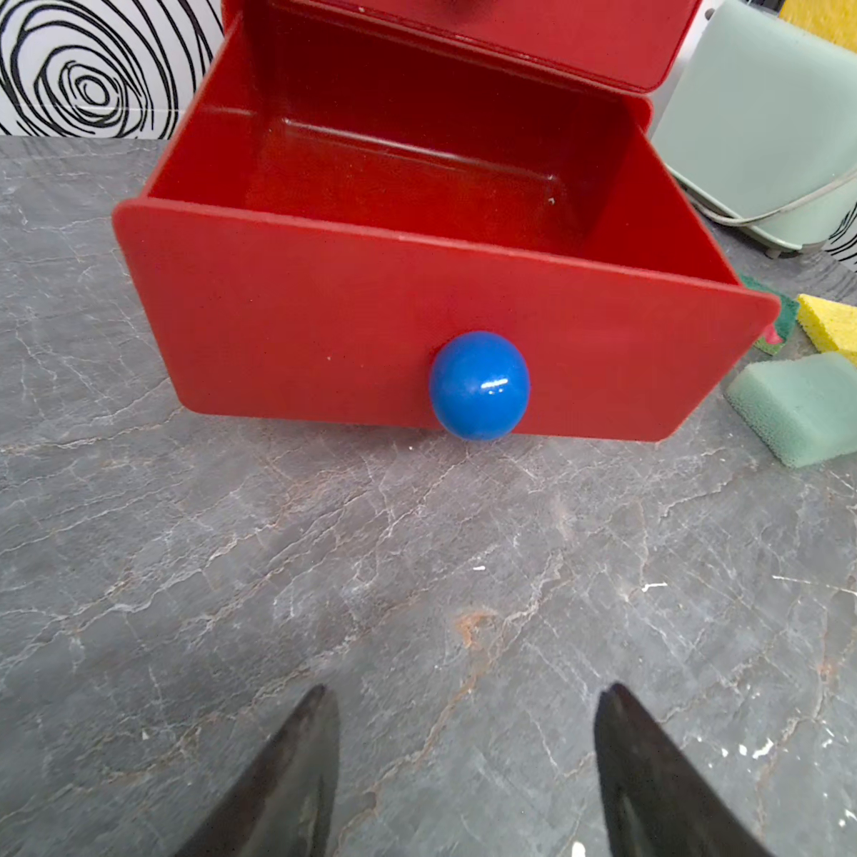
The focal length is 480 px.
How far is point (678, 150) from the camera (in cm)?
56.5
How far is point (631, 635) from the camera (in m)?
0.23
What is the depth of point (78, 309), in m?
0.27
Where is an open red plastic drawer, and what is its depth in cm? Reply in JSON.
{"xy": [452, 313], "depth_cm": 13.7}
